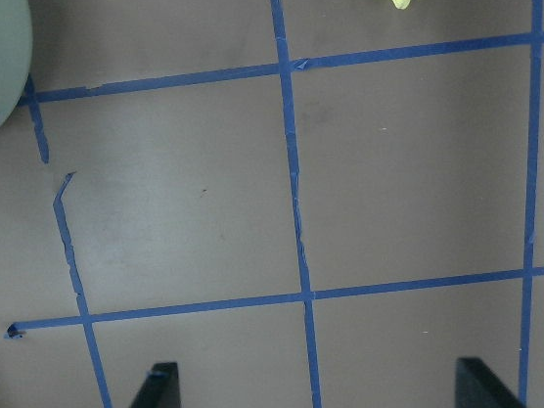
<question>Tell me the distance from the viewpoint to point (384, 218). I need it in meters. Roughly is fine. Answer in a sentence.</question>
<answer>The distance between the lens and point (384, 218) is 0.46 m.</answer>
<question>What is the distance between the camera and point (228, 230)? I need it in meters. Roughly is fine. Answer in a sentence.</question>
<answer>The range from the camera to point (228, 230) is 0.47 m.</answer>
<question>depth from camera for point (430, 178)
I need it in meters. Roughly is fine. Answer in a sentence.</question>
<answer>Point (430, 178) lies at roughly 0.45 m from the camera.</answer>
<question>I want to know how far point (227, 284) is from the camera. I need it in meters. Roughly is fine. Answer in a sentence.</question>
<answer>Point (227, 284) appears at a camera distance of 0.49 m.</answer>
